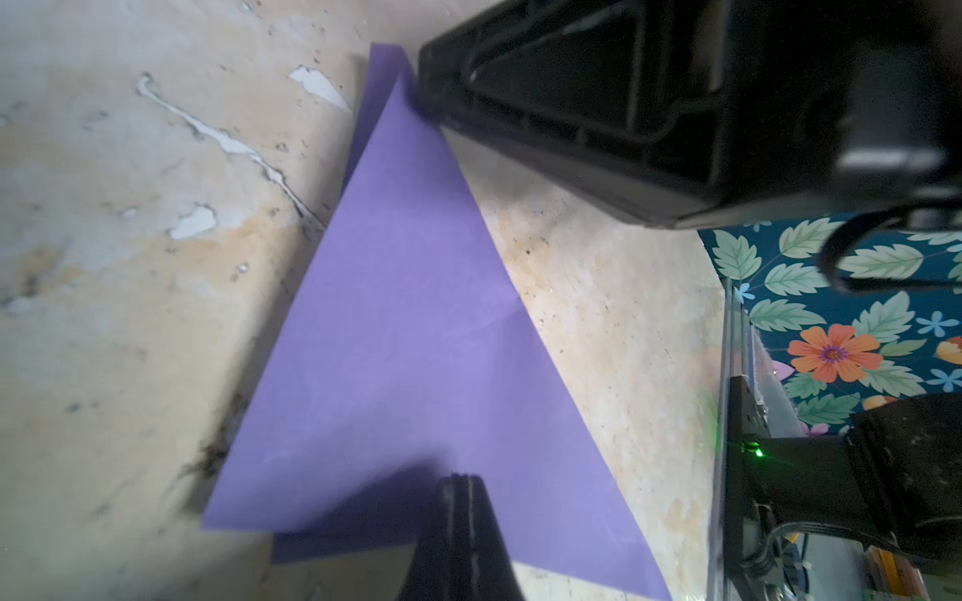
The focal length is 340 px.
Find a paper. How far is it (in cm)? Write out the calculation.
Pixel: (406, 338)
Opposite edges: (221, 471), (530, 318)
Span in pixels = √((530 - 221)² + (471 - 318)²) = 345 px
Physical span ≈ 10.9 cm
Depth = focal length · physical span / span in pixels = 340 · 10.9 / 345 = 10.7 cm
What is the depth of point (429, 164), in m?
0.119
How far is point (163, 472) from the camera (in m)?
0.064
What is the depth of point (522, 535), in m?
0.112
